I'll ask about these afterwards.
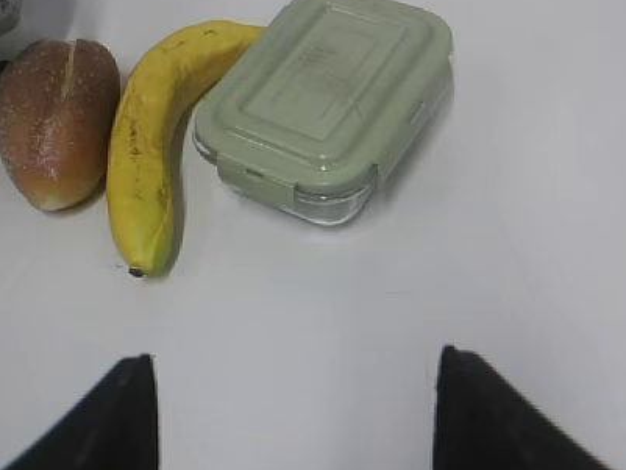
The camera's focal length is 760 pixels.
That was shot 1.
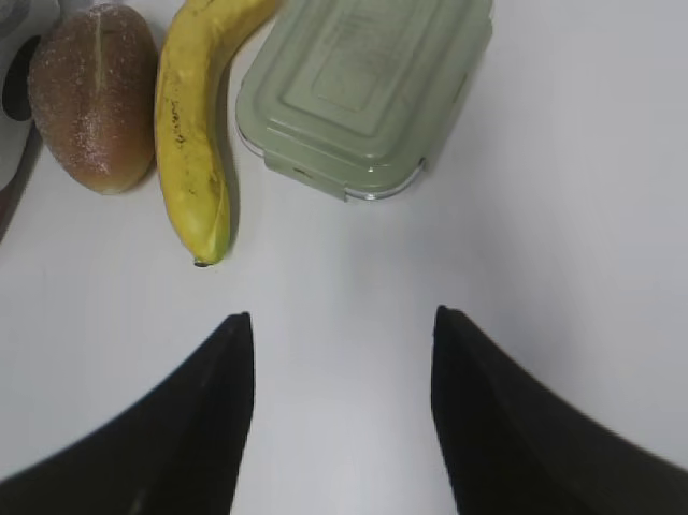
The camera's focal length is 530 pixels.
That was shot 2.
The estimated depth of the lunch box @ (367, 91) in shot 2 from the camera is 25.9 centimeters.
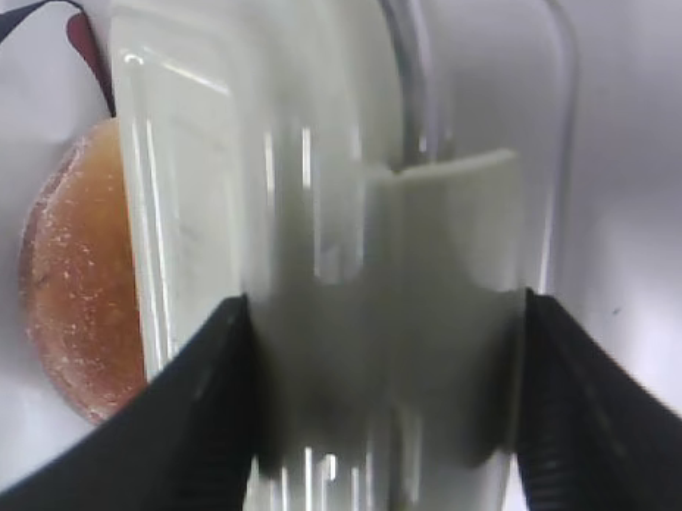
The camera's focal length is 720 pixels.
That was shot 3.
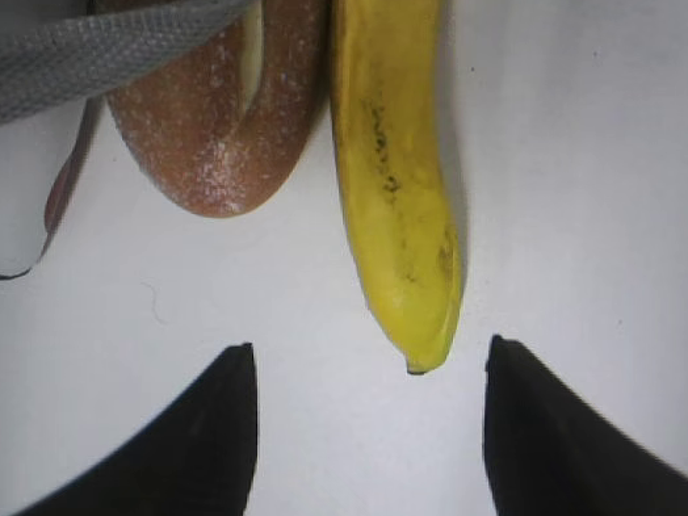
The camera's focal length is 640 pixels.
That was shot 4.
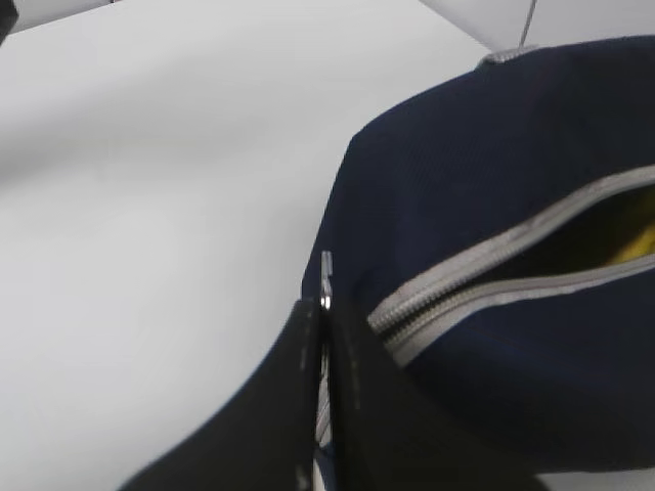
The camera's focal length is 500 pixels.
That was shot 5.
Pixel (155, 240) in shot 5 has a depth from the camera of 43.6 centimeters.
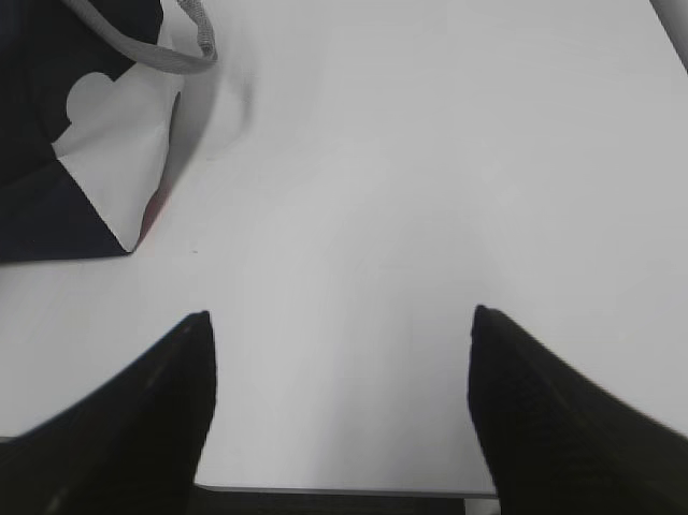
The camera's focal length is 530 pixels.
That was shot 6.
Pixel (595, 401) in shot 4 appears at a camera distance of 24.2 centimeters.
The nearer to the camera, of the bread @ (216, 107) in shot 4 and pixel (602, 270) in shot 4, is the bread @ (216, 107) in shot 4.
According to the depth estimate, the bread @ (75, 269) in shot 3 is 21.6 centimeters from the camera.
